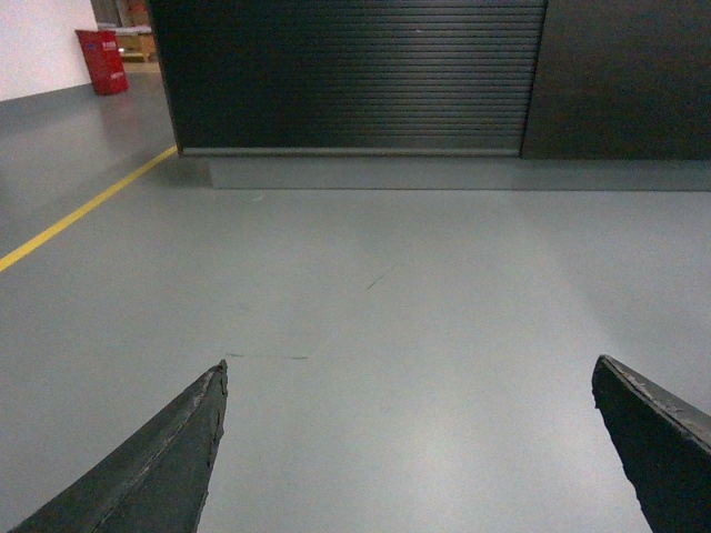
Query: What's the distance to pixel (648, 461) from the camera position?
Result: Approximately 8.1 cm.
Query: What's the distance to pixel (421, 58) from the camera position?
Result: Approximately 158.6 cm.
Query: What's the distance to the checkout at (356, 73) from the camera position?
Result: Approximately 160.3 cm.
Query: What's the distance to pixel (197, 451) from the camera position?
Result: Approximately 8.4 cm.
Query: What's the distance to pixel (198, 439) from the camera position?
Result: Approximately 8.4 cm.
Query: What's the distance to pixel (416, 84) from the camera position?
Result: Approximately 162.0 cm.
